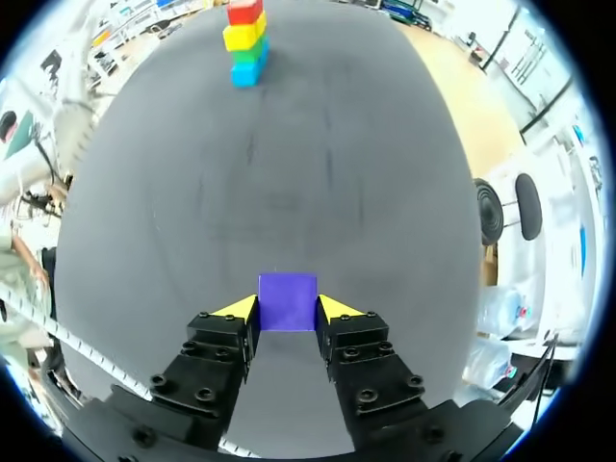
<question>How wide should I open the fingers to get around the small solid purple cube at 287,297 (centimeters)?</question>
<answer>2.8 cm</answer>
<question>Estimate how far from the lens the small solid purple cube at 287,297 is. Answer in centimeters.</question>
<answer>9.7 cm</answer>
